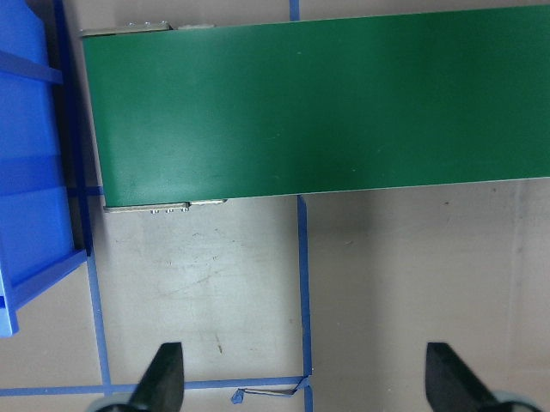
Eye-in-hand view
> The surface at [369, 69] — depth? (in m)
0.349 m, roughly.
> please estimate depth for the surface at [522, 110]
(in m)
Somewhere near 0.355 m.
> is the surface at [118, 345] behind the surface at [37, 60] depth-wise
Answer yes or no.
yes
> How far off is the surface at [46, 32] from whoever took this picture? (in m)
About 0.407 m.
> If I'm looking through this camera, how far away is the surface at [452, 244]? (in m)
Roughly 0.448 m from the viewpoint.
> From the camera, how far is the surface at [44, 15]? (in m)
The depth is 0.405 m.
